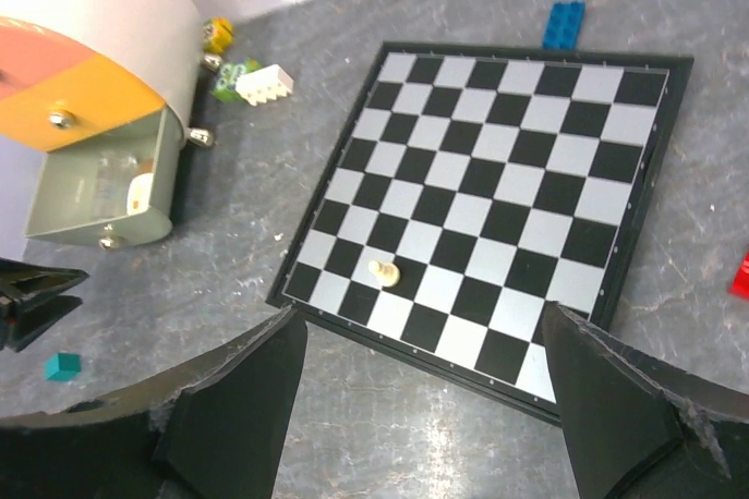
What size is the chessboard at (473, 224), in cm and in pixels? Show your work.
Real size ≈ 31.0 cm
Opposite edges: (416, 365), (545, 52)
Apparent size = √((545 - 416)² + (365 - 52)²) = 339 px
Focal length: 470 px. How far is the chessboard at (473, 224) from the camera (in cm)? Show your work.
Depth = focal length · real size / apparent size = 470 · 31.0 / 339 = 43.0 cm
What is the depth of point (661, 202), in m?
0.376
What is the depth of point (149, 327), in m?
0.560
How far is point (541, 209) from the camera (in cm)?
39.1
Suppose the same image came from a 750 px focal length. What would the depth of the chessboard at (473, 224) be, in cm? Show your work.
Depth = focal length · real size / apparent size = 750 · 31.0 / 339 = 68.6 cm
